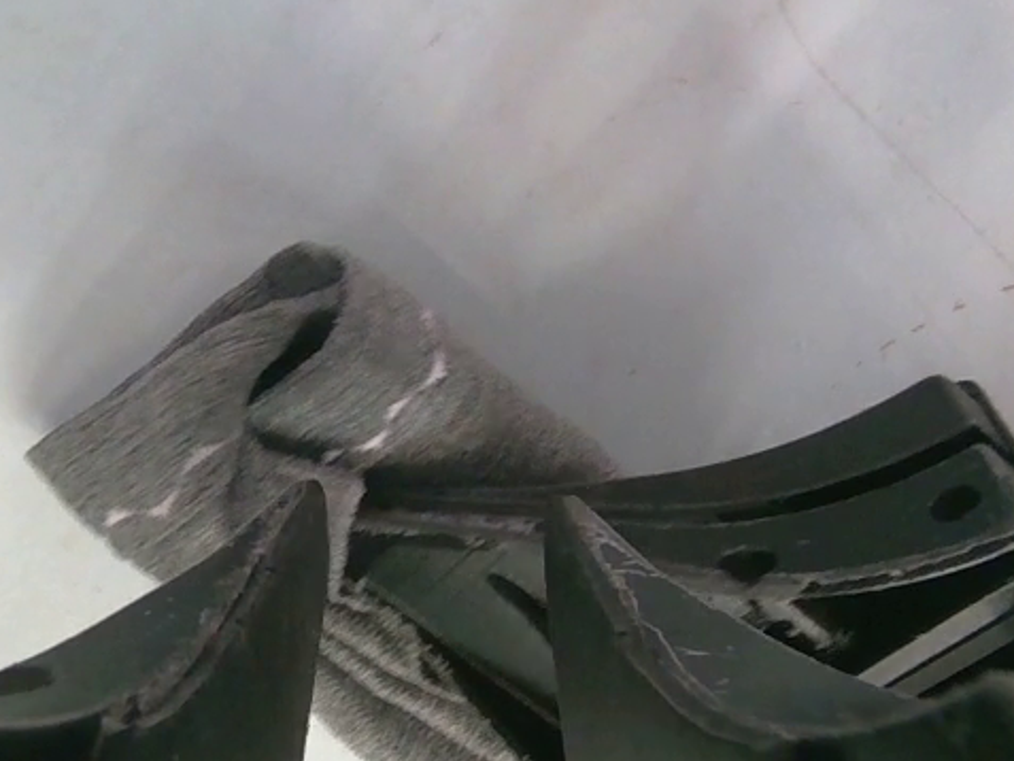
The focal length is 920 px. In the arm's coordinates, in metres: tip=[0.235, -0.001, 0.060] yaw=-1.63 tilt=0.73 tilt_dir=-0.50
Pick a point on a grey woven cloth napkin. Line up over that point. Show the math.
Grey woven cloth napkin: pixel (317, 383)
Spot straight below the gripper: (342, 438)
Offset right in the image ≈ -0.012 m
Offset up in the image ≈ 0.018 m
Image right, in the arm's axes = (cos(yaw), sin(yaw)) = (cos(-1.63), sin(-1.63)) = (-0.059, -0.998)
Image up, in the arm's axes = (-sin(yaw), cos(yaw)) = (0.998, -0.059)
Move = offset right * image right + offset up * image up = -0.012 * (-0.059, -0.998) + 0.018 * (0.998, -0.059) = (0.019, 0.011) m
Goal = tip + move = (0.235, -0.001) + (0.019, 0.011) = (0.254, 0.010) m
Distance to move = sqrt(0.019^2 + 0.011^2) = 0.022 m
Lined up to begin with (within 0.02 m)? 0.022 >= 0.02, so no
